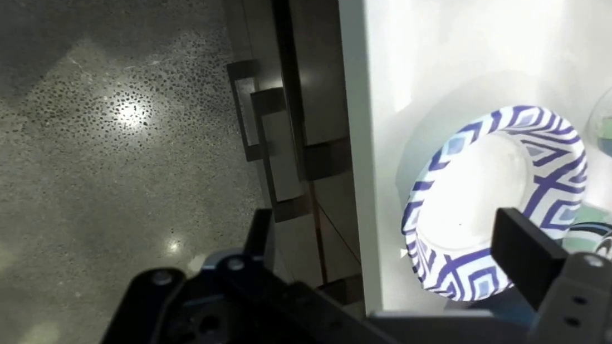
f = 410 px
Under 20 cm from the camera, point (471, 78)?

no

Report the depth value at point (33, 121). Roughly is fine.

approximately 99 cm

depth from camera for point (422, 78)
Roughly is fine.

approximately 27 cm

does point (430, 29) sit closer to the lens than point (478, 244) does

yes

